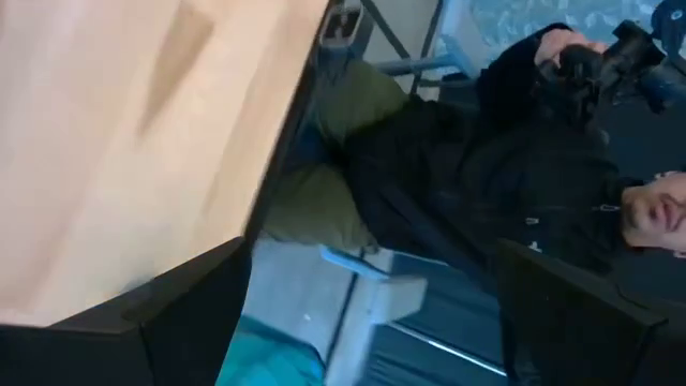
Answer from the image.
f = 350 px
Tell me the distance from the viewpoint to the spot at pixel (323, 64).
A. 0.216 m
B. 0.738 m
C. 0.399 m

C

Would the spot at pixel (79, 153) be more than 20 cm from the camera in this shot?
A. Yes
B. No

A

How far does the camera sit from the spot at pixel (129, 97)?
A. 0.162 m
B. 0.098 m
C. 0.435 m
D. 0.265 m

D

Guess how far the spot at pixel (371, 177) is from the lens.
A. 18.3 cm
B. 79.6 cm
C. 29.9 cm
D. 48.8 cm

B

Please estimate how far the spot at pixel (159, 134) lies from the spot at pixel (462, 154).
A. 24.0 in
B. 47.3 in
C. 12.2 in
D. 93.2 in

A

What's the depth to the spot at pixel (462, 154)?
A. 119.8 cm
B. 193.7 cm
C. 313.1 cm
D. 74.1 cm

D

